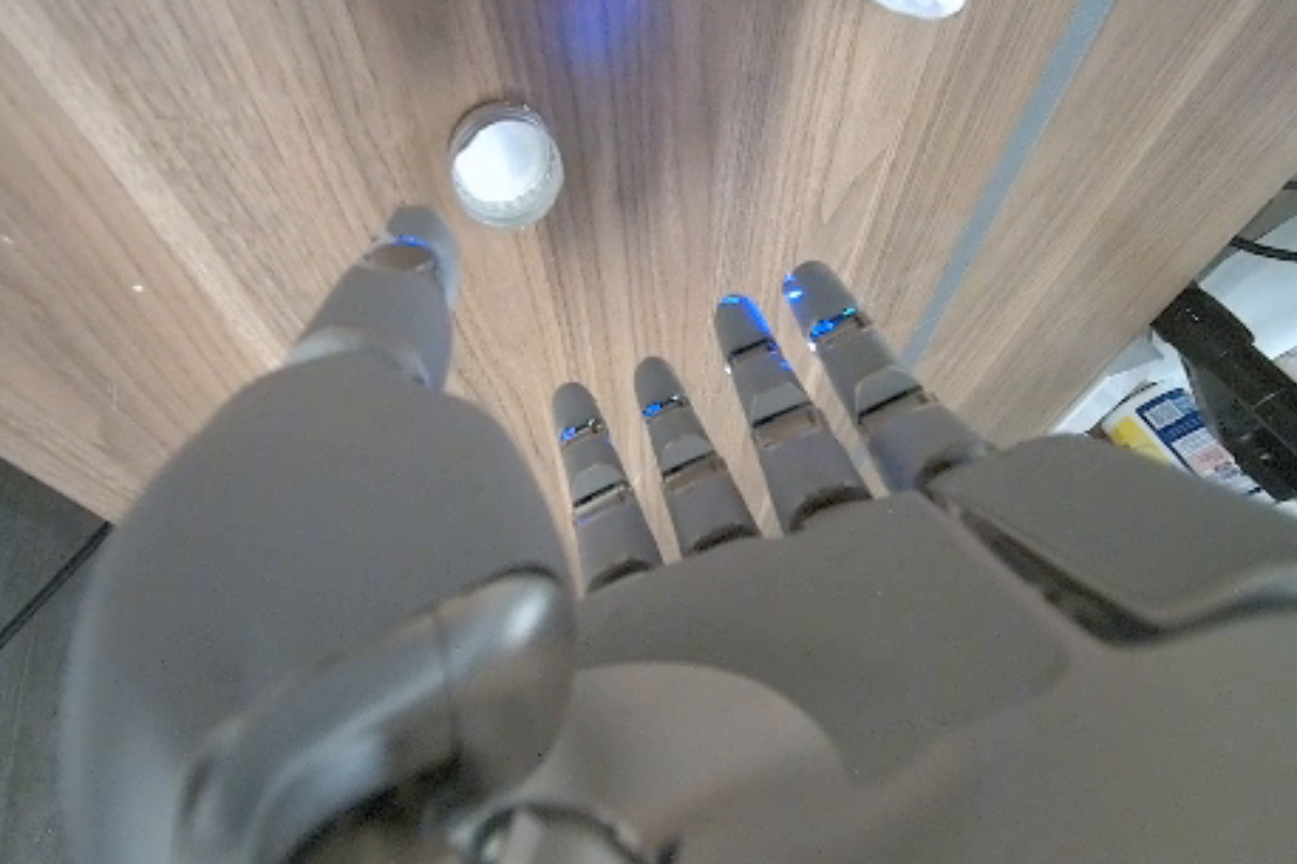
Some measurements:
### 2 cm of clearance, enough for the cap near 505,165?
No.

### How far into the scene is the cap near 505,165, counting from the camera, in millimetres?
204 mm.

